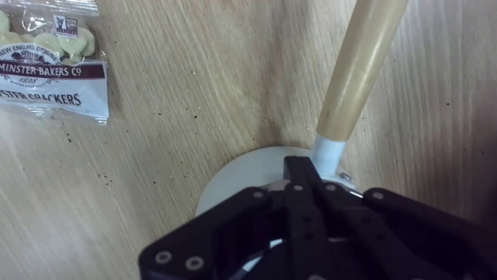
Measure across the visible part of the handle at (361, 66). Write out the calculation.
Real size ~ 2.1 cm
Endpoints: (338, 57), (377, 73)
Size in pixels = sqrt((377 - 338)**2 + (73 - 57)**2) = 42 px
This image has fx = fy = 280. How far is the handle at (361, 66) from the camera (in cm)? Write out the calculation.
Depth = focal length * real size / size in pixels = 280 * 2.1 / 42 = 14.0 cm
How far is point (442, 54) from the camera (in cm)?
24.0
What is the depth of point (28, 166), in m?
0.262
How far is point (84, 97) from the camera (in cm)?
23.2
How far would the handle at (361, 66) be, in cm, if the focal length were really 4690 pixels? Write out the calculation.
Depth = focal length * real size / size in pixels = 4690 * 2.1 / 42 = 234.5 cm
